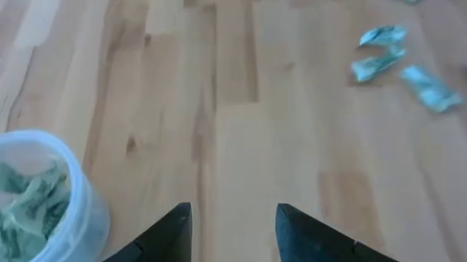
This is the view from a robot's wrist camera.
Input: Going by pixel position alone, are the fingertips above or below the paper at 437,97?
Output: below
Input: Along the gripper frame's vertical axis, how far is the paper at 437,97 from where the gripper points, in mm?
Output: up: 21
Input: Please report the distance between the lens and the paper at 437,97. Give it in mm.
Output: 270
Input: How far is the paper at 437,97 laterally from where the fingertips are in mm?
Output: right: 200
